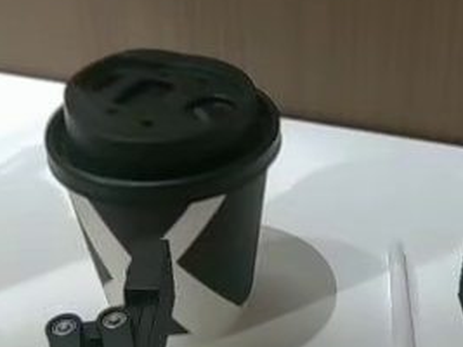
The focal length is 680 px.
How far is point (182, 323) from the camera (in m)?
0.288
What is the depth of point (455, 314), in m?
0.320
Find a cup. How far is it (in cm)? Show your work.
Position in the image: (163, 141)
Edge pixels: (50, 166), (261, 208)
Apparent span = sqrt((261 - 50)^2 + (208 - 166)^2) = 215 px
True span: about 8.2 cm
Depth = focal length * true span / apparent span = 680 * 8.2 / 215 = 25.9 cm
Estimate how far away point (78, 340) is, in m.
0.149
